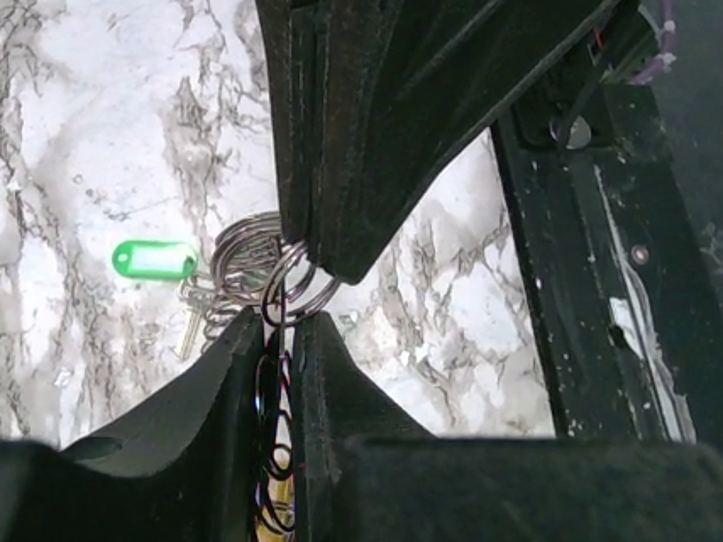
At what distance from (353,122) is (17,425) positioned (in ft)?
1.016

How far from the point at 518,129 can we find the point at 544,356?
6.25 inches

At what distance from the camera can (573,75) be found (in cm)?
47.8

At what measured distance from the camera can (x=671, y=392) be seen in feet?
1.371

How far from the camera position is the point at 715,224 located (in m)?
0.471

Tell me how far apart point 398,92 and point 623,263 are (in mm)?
373

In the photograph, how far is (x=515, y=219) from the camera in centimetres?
44.3

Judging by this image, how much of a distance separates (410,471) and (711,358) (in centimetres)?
45.5

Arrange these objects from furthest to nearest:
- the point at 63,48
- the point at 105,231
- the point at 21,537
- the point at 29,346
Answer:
the point at 63,48, the point at 105,231, the point at 29,346, the point at 21,537

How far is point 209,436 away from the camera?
8.0cm

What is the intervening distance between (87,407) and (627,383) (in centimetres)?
31.4

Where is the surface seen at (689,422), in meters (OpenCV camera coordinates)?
(0.196, 0.090, 0.413)

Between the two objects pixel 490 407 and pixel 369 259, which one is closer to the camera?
pixel 369 259

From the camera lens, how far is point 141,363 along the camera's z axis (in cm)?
36.0

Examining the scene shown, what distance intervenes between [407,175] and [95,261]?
0.299m

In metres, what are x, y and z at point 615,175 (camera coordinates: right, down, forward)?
(0.175, -0.067, 0.468)

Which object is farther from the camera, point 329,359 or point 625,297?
point 625,297

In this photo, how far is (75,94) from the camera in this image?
41.0 cm

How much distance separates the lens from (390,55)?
104 mm

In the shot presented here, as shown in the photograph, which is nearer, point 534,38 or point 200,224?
point 534,38

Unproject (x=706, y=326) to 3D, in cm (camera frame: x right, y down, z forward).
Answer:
(22.0, 3.5, 43.9)

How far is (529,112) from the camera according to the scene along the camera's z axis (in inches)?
18.36

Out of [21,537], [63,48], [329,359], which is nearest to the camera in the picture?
[21,537]
